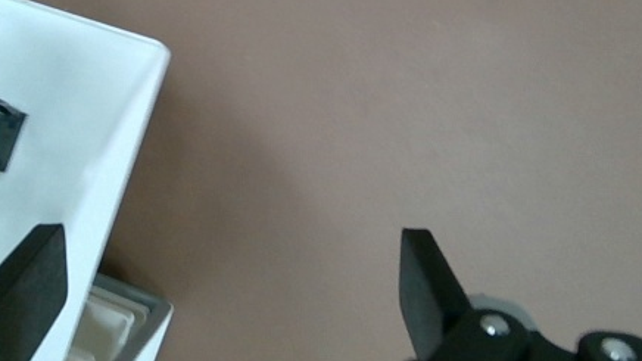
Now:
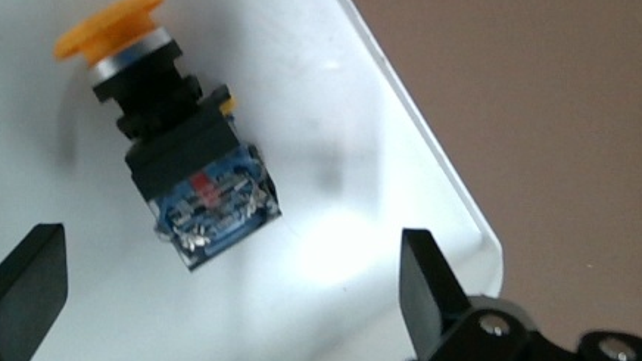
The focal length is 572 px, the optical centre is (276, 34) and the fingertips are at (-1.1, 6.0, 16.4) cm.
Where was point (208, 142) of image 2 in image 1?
out of view
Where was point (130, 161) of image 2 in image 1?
out of view
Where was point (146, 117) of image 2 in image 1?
out of view
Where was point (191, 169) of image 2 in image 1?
out of view
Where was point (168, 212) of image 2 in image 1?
out of view
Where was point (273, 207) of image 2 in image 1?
[15, 113]
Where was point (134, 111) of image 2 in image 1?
out of view
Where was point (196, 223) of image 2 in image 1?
out of view
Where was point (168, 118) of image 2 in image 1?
out of view
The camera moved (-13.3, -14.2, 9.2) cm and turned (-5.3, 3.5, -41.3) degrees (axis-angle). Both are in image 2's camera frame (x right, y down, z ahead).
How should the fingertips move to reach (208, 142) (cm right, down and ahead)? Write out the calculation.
In image 1: out of view, so can't triangulate
Depth by eye ≈ 16.9 cm
Right of the camera = (x - centre x) · depth / focal length = (208 - 276) · 16.9 / 572 = -2.0 cm
Down from the camera = (y - centre y) · depth / focal length = (142 - 34) · 16.9 / 572 = 3.2 cm
Offset = (right, down, depth) - fingertips = (-2.0, 3.2, 16.9) - (-1.1, 6.0, 16.4) = (-0.9, -2.8, 0.5) cm
Would the fingertips close on that exact spot? no
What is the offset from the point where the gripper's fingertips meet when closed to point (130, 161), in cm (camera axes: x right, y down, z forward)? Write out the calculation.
In image 1: out of view, so can't triangulate
Depth by eye ≈ 16.8 cm
Right of the camera = (x - centre x) · depth / focal length = (130 - 276) · 16.8 / 572 = -4.3 cm
Down from the camera = (y - centre y) · depth / focal length = (161 - 34) · 16.8 / 572 = 3.7 cm
Offset = (right, down, depth) - fingertips = (-4.3, 3.7, 16.8) - (-1.1, 6.0, 16.4) = (-3.2, -2.3, 0.4) cm
Would the fingertips close on that exact spot? no
